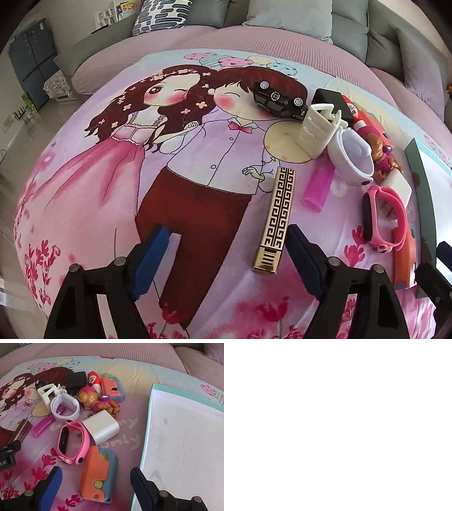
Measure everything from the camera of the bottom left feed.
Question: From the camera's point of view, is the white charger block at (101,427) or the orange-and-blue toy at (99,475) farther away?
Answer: the white charger block

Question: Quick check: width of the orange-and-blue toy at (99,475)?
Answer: 41 millimetres

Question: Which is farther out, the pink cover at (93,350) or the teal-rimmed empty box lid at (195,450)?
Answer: the pink cover

